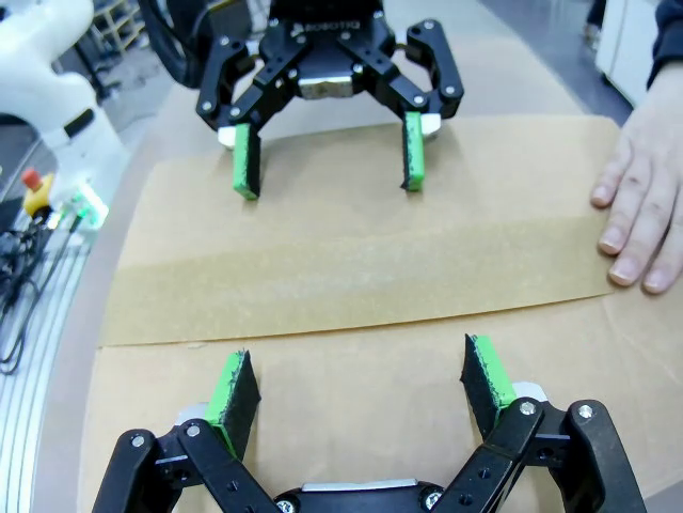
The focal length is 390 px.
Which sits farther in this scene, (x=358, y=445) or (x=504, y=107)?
(x=504, y=107)

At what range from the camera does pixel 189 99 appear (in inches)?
20.66

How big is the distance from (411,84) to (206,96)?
0.12 m

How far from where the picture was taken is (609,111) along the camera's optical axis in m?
1.67

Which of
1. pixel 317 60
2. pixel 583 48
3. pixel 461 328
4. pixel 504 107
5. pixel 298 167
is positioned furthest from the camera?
pixel 583 48

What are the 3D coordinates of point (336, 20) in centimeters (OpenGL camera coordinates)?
(-0.3, 14.8, -20.5)

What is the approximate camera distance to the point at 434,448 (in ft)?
0.44

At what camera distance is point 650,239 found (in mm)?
154

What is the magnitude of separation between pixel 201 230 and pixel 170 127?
35.7cm

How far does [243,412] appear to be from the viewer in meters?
0.12

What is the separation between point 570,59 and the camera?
2046mm

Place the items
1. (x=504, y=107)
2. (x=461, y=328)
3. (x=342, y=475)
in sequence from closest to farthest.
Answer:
1. (x=342, y=475)
2. (x=461, y=328)
3. (x=504, y=107)

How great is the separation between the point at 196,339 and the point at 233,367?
0.181ft

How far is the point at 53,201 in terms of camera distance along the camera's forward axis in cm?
54.9

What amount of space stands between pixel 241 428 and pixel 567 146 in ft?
0.81

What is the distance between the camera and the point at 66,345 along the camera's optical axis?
30.0cm

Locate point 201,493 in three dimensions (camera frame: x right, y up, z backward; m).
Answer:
(-0.051, -0.083, -0.119)

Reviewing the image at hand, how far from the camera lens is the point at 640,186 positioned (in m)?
0.17

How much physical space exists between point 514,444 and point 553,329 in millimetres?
95

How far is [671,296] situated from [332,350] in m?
0.18

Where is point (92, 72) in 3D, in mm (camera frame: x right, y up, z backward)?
(-2087, 1613, -2504)

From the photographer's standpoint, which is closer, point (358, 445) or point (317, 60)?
point (358, 445)

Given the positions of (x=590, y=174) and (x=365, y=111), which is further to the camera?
(x=365, y=111)
